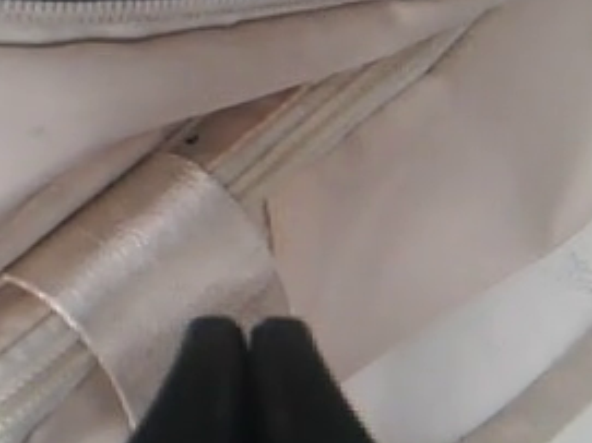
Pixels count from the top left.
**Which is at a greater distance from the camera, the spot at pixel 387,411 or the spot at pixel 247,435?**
the spot at pixel 387,411

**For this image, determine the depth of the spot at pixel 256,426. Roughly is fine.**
roughly 9 centimetres

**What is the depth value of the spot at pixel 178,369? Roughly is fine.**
roughly 10 centimetres

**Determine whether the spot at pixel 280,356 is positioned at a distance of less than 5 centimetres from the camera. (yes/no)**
no

